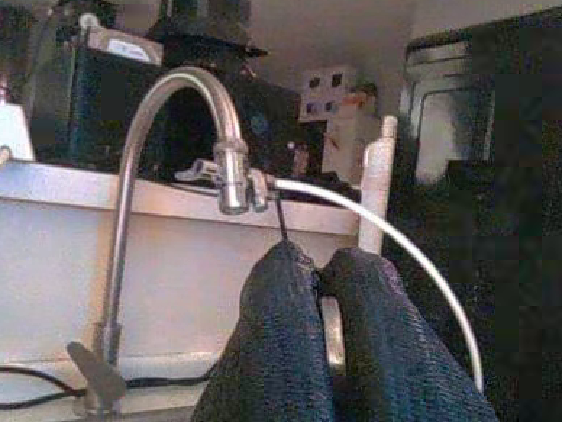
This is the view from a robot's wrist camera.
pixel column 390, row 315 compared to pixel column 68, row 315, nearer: Pixel column 390, row 315.
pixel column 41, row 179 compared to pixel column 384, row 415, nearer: Pixel column 384, row 415.
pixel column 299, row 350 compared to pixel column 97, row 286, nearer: Pixel column 299, row 350.
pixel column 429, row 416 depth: 6.1cm.
